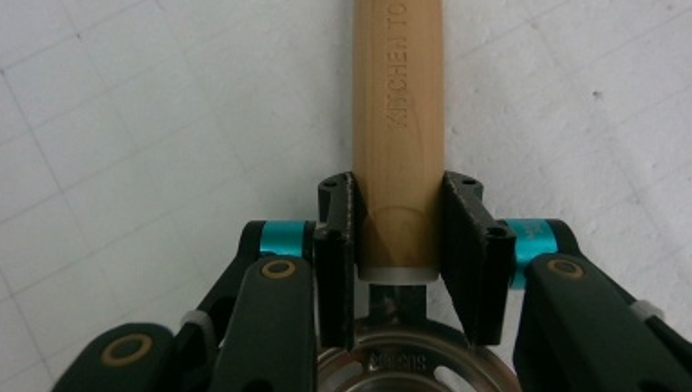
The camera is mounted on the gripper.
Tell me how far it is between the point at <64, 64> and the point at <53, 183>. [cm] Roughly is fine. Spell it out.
three centimetres

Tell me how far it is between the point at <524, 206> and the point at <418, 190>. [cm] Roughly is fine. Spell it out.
four centimetres

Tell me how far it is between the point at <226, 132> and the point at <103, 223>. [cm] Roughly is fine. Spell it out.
four centimetres

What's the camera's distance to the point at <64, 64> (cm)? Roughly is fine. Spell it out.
eleven centimetres

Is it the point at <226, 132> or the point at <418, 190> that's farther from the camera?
the point at <226, 132>

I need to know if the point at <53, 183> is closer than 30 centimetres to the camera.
yep

